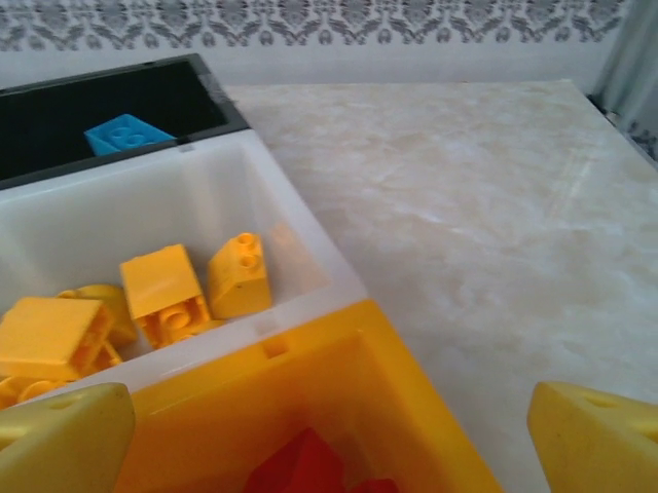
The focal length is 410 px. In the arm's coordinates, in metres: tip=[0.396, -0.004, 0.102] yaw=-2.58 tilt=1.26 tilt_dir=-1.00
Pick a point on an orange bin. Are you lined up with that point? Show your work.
Orange bin: pixel (309, 381)
Going straight down, the gripper lands at: (337, 486)
Offset right in the image ~ -0.008 m
Offset up in the image ~ 0.021 m
Image right, in the arm's axes = (cos(yaw), sin(yaw)) = (cos(-2.58), sin(-2.58)) = (-0.846, -0.533)
Image up, in the arm's axes = (-sin(yaw), cos(yaw)) = (0.533, -0.846)
Move = offset right * image right + offset up * image up = -0.008 * (-0.846, -0.533) + 0.021 * (0.533, -0.846) = (0.018, -0.014) m
Target = tip + move = (0.396, -0.004) + (0.018, -0.014) = (0.414, -0.018) m
Length of the move = sqrt(0.018**2 + (-0.014)**2) = 0.023 m
Lined up (within 0.02 m)? 0.023 >= 0.02, so no
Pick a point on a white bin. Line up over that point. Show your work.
White bin: pixel (155, 205)
Going straight down, the gripper lands at: (337, 486)
Offset right in the image ~ -0.087 m
Offset up in the image ~ 0.116 m
Image right, in the arm's axes = (cos(yaw), sin(yaw)) = (cos(-2.58), sin(-2.58)) = (-0.846, -0.533)
Image up, in the arm's axes = (-sin(yaw), cos(yaw)) = (0.533, -0.846)
Move = offset right * image right + offset up * image up = -0.087 * (-0.846, -0.533) + 0.116 * (0.533, -0.846) = (0.135, -0.052) m
Target = tip + move = (0.396, -0.004) + (0.135, -0.052) = (0.531, -0.056) m
Length of the move = sqrt(0.135**2 + (-0.052)**2) = 0.145 m
Already lined up (within 0.02 m)? 0.145 >= 0.02, so no
